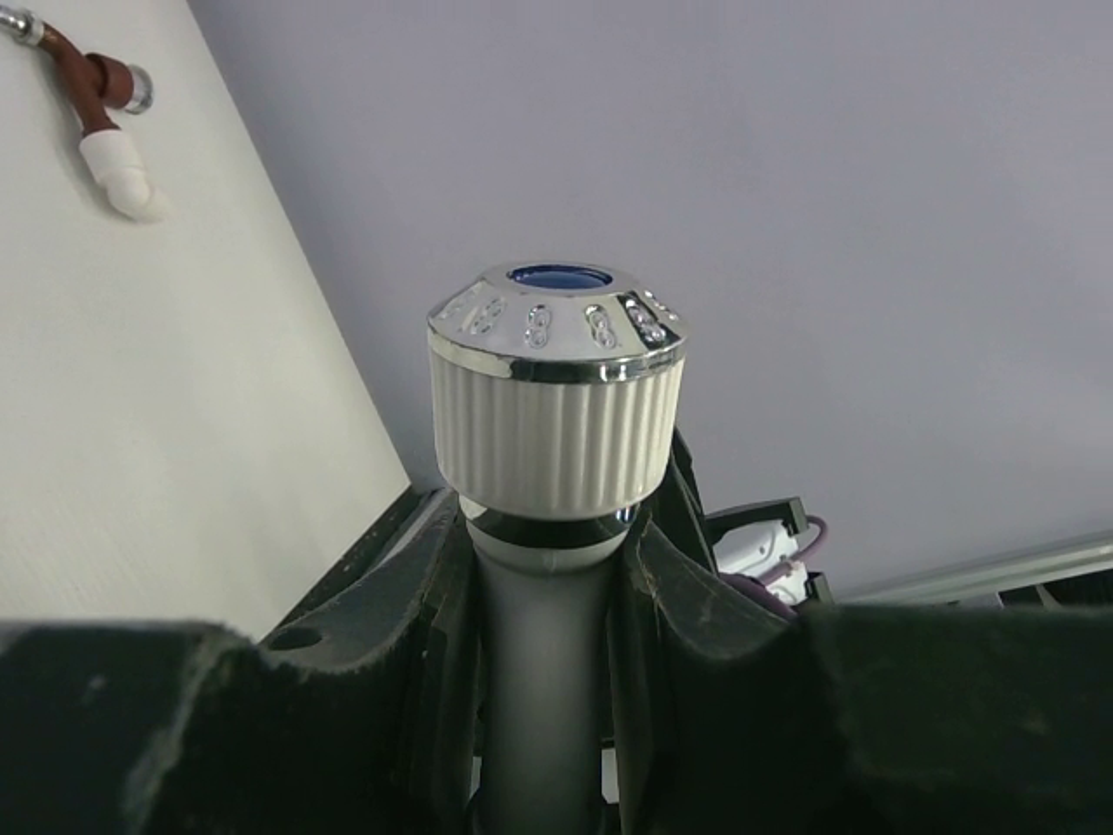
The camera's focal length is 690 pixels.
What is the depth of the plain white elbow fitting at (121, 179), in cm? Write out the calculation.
True span ≈ 3.2 cm
Endpoints: (104, 190), (143, 166)
Span in pixels = sqrt((143 - 104)^2 + (190 - 166)^2) = 46 px
Depth = focal length * true span / span in pixels = 690 * 3.2 / 46 = 48.0 cm
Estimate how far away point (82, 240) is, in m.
0.488
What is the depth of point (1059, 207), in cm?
66.2
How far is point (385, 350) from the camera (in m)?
0.837
